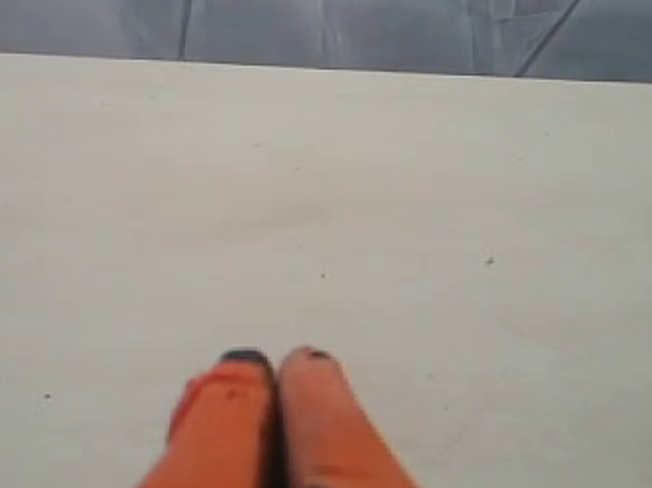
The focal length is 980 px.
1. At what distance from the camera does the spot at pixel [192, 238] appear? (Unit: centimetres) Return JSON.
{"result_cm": 50}
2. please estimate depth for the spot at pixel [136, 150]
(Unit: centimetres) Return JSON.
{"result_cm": 57}
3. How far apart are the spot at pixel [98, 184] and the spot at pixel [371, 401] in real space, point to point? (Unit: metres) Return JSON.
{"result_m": 0.22}
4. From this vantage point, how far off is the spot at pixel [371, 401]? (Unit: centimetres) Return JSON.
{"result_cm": 41}
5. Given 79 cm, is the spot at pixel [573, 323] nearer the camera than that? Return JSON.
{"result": true}
